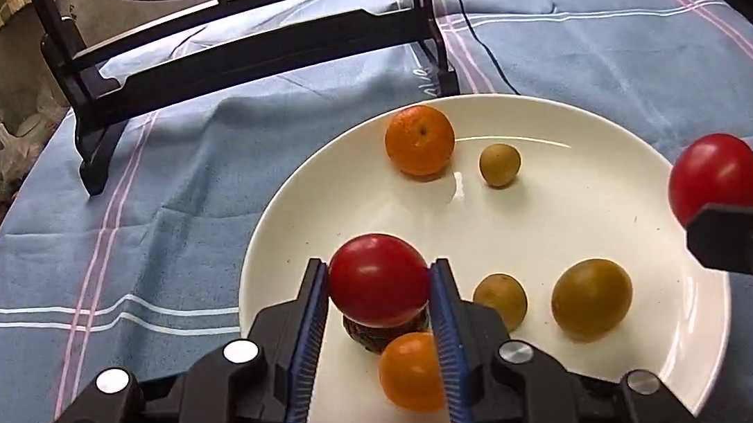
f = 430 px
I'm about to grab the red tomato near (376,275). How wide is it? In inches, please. I'd put it at 1.1 inches.
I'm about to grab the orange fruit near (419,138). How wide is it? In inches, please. I'd put it at 1.7 inches.
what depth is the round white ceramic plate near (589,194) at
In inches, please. I'd estimate 9.6 inches.
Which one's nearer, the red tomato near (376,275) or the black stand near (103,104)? Looks like the red tomato.
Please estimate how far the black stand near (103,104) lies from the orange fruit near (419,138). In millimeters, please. Estimated: 323 millimeters.
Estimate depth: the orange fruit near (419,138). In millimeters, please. About 257 millimeters from the camera.
